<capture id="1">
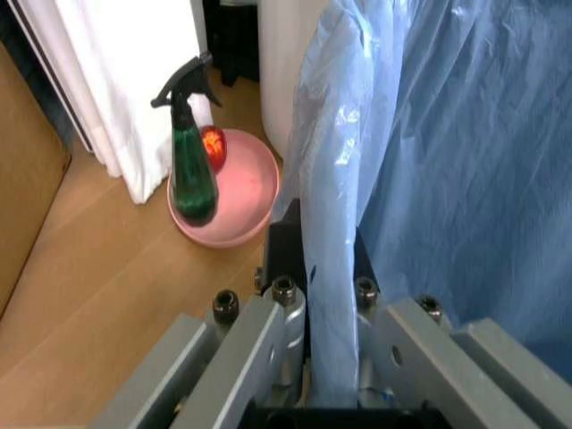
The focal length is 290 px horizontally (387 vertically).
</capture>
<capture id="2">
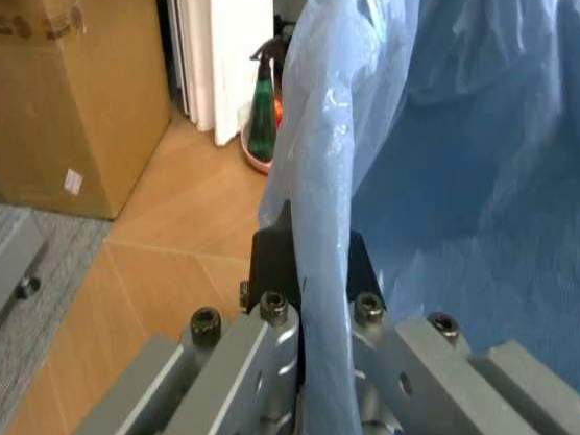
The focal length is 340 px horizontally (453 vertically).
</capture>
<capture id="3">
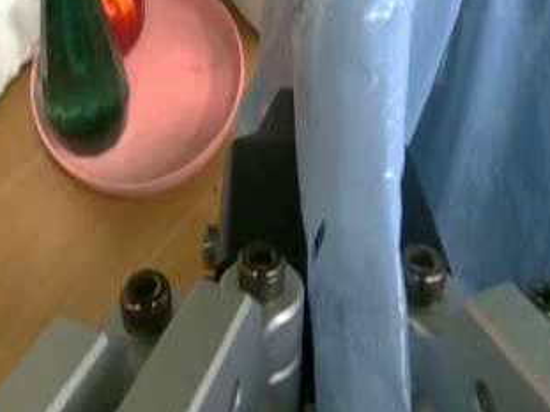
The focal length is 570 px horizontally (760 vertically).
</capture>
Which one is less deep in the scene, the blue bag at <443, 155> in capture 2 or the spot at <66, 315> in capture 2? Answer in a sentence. The blue bag at <443, 155> in capture 2 and the spot at <66, 315> in capture 2 differ in depth, and the closer of them is the blue bag at <443, 155> in capture 2.
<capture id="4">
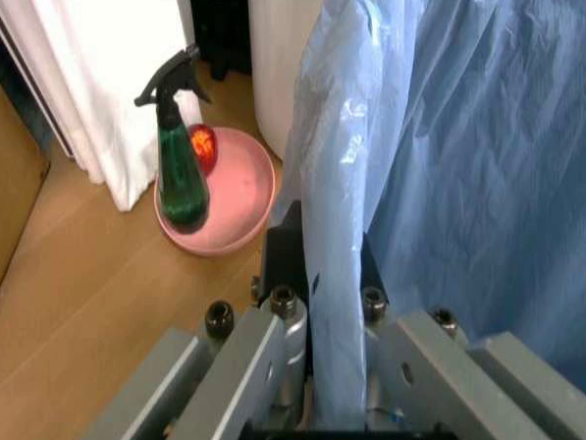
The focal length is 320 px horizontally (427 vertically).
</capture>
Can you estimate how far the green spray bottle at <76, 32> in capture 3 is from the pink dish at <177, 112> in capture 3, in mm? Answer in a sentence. The estimated distance from the green spray bottle at <76, 32> in capture 3 to the pink dish at <177, 112> in capture 3 is 131 millimetres.
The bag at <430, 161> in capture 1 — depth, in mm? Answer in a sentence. Measured from the camera, the bag at <430, 161> in capture 1 is 203 millimetres away.
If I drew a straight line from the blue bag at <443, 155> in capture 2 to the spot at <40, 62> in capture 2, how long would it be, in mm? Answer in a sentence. A string stretched from the blue bag at <443, 155> in capture 2 to the spot at <40, 62> in capture 2 would measure 630 millimetres.
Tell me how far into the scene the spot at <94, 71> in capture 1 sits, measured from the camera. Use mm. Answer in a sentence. The camera sees the spot at <94, 71> in capture 1 at a depth of 390 millimetres.
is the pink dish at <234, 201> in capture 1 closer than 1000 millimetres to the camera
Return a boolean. True
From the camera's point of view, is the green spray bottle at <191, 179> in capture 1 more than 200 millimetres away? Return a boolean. True
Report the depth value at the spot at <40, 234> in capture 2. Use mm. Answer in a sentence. The spot at <40, 234> in capture 2 appears at a camera distance of 622 millimetres.
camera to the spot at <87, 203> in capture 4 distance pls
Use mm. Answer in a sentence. Along the camera's viewing axis, the spot at <87, 203> in capture 4 is 554 millimetres out.
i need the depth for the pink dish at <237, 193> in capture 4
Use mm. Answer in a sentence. The range from the camera to the pink dish at <237, 193> in capture 4 is 581 millimetres.
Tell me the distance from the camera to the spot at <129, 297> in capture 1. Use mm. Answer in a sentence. The picture puts the spot at <129, 297> in capture 1 at a depth of 475 millimetres.
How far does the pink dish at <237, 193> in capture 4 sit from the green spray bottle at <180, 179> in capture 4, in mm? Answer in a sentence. The straight-line distance between the green spray bottle at <180, 179> in capture 4 and the pink dish at <237, 193> in capture 4 is 125 millimetres.
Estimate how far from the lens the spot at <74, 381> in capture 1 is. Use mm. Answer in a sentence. The spot at <74, 381> in capture 1 has a depth from the camera of 418 millimetres.
